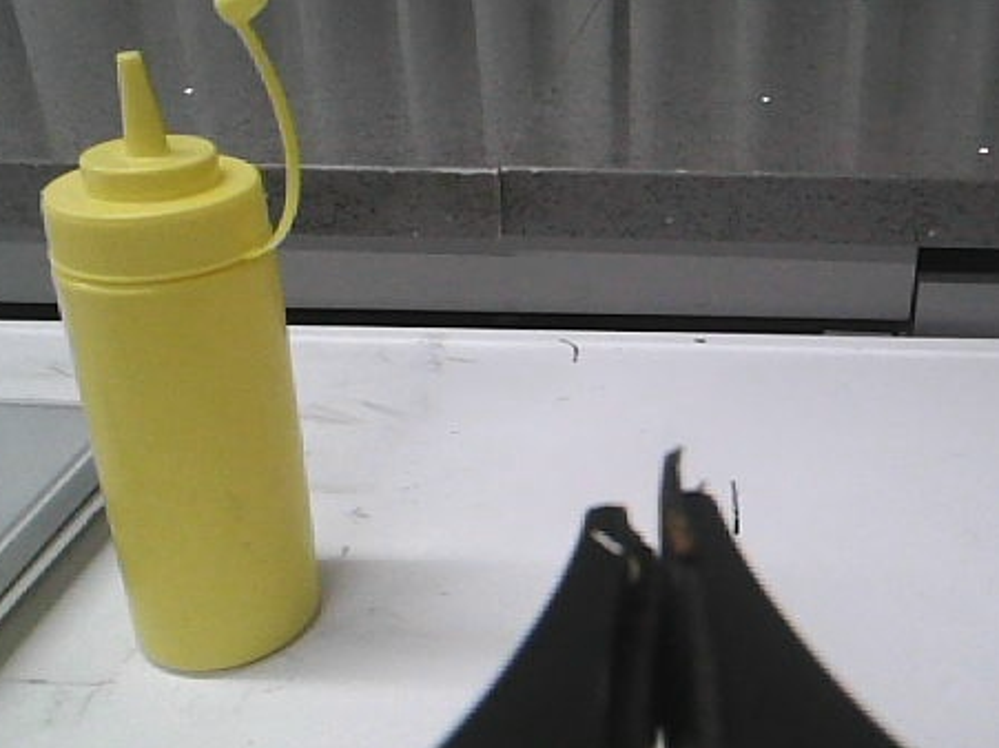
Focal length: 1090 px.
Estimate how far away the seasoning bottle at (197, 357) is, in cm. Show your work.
Actual size ~ 18.3 cm
Opposite edges: (161, 112), (243, 668)
Size in the image = sqrt((243 - 161)**2 + (668 - 112)**2) = 562 px
Depth = focal length * actual size / size in the image = 1090 * 18.3 / 562 = 35.5 cm
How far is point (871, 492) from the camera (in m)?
0.465
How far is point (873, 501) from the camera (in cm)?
46.0
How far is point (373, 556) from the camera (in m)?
0.424
